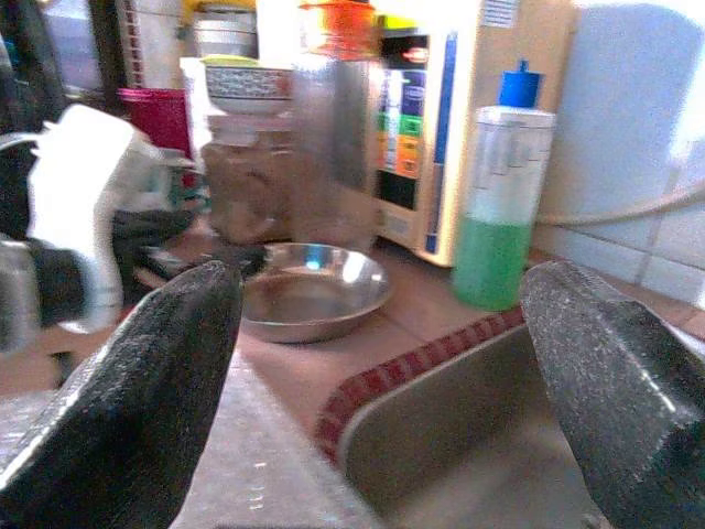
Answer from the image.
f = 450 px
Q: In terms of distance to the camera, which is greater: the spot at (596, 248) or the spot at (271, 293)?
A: the spot at (596, 248)
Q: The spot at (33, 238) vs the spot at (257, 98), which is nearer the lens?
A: the spot at (33, 238)
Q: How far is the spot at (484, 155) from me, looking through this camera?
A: roughly 0.352 m
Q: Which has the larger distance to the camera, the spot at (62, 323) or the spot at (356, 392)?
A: the spot at (356, 392)
